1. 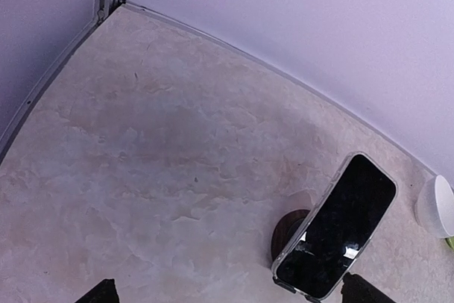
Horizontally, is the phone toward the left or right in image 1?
right
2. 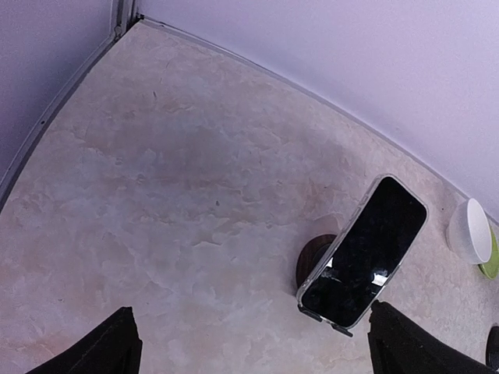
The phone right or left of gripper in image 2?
right
